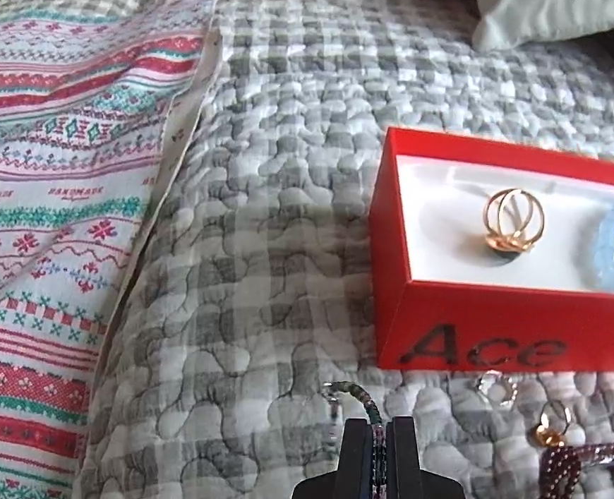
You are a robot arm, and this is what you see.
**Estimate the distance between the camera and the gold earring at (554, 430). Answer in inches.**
7.6 in.

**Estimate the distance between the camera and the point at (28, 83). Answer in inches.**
16.8 in.

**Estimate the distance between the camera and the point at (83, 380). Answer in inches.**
10.1 in.

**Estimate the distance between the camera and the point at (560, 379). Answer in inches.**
8.4 in.

